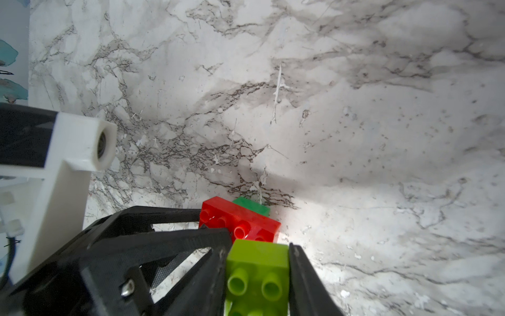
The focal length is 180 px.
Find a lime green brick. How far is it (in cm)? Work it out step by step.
Pixel: (256, 260)
Endpoints: (226, 277), (288, 279)
Apparent size = sqrt((288 - 226)^2 + (279 - 277)^2) = 62 px
True size ≈ 2.7 cm
Distance from the camera = focal length * true size / apparent size = 180 * 2.7 / 62 = 7.8 cm
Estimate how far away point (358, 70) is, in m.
0.131
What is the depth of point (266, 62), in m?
0.159
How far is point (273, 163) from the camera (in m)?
0.160
